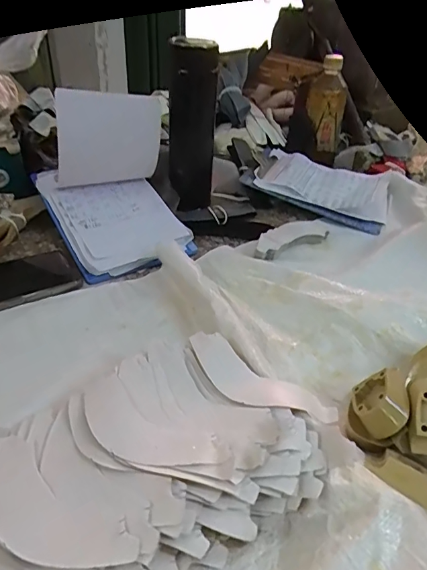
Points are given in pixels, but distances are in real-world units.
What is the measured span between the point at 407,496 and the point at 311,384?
0.402 feet

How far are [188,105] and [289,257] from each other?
25.5cm

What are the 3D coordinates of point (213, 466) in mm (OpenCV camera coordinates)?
(0, 117, 283)

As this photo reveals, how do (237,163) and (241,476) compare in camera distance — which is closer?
(241,476)

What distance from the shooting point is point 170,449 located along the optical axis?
0.29 m

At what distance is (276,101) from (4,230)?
561 millimetres

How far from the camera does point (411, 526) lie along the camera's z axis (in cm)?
27.1

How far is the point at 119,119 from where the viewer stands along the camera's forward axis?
2.133 feet

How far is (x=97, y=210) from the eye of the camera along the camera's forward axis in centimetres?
58.2

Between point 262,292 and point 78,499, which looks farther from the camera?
point 262,292

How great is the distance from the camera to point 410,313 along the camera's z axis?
1.496 feet

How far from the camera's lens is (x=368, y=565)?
26.0 centimetres

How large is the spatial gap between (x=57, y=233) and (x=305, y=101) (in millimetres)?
522

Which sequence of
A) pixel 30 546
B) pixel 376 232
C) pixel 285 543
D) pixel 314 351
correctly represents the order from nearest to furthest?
pixel 30 546 < pixel 285 543 < pixel 314 351 < pixel 376 232

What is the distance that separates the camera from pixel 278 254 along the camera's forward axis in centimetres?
58.0

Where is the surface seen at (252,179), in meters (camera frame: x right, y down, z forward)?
(0.061, -0.167, 0.692)

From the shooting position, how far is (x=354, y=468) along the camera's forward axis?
29.5 cm

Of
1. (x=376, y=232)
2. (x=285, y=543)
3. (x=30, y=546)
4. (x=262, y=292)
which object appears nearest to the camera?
(x=30, y=546)

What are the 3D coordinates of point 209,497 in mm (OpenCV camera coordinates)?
(-3, 132, 272)

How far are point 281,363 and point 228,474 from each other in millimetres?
146

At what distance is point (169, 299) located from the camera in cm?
47.4

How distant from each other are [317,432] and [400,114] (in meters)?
0.87

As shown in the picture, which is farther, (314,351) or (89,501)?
(314,351)
